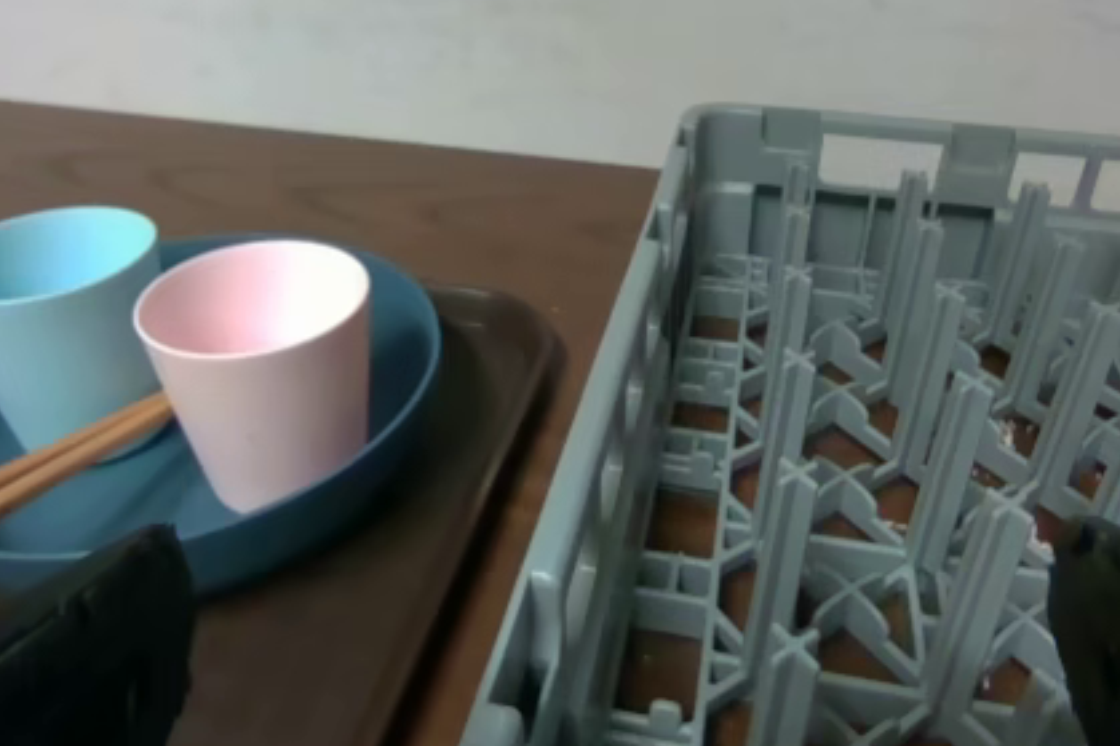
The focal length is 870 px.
Suppose the light-blue cup located at 36,252 is pushed on its right side, camera view. Does it slide toward the pale-pink cup located at 255,314? No
If the light-blue cup located at 36,252 tows the pale-pink cup located at 255,314 behind it, which way is the pair heading in the image, left or right? Left
